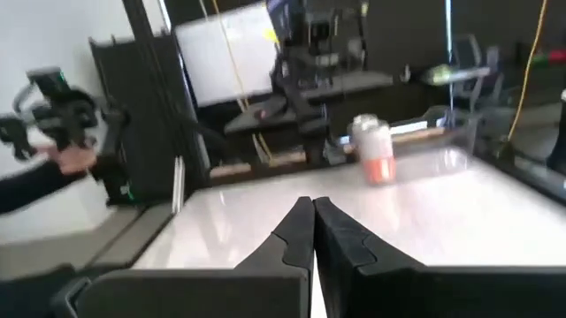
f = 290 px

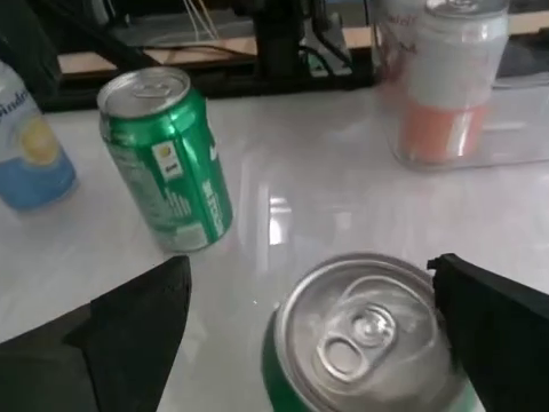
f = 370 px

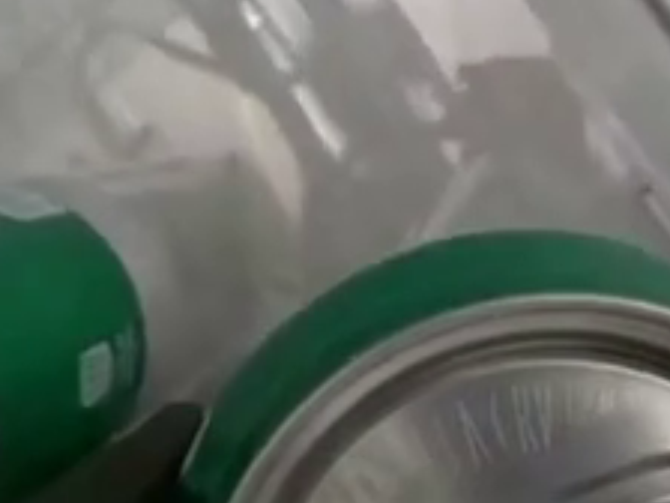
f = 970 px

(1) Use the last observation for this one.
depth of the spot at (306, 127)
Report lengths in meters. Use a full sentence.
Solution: The range from the camera to the spot at (306, 127) is 0.21 meters.
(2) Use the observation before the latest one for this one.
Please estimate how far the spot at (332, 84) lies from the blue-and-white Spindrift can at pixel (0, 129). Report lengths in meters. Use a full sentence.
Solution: The distance from the spot at (332, 84) to the blue-and-white Spindrift can at pixel (0, 129) is 0.33 meters.
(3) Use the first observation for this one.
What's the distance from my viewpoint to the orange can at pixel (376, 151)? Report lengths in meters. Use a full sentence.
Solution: The estimated depth of the orange can at pixel (376, 151) from the camera is 0.61 meters.
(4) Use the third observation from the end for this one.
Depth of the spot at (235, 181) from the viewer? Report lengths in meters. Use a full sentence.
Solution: The camera's distance to the spot at (235, 181) comes out to 0.84 meters.
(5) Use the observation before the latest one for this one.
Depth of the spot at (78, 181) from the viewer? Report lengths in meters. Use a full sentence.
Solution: The camera is separated from the spot at (78, 181) by 0.37 meters.
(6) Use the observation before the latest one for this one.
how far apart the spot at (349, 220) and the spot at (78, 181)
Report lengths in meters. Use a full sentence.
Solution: The distance separating the spot at (349, 220) and the spot at (78, 181) is roughly 0.27 meters.
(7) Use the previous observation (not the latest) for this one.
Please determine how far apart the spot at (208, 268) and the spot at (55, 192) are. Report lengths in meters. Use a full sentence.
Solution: Taking depth into account, the spot at (208, 268) and the spot at (55, 192) are 0.17 meters apart.
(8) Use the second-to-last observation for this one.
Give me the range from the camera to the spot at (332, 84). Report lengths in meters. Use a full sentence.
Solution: The spot at (332, 84) is at a depth of 0.44 meters.
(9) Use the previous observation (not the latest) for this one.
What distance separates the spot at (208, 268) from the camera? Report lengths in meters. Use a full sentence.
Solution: Along the camera's viewing axis, the spot at (208, 268) is 0.28 meters out.
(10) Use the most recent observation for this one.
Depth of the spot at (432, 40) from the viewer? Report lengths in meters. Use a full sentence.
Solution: The spot at (432, 40) is at a depth of 0.21 meters.
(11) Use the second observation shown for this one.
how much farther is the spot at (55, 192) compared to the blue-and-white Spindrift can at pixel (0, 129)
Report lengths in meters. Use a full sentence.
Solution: The depth gap between the blue-and-white Spindrift can at pixel (0, 129) and the farther spot at (55, 192) is 0.05 meters.
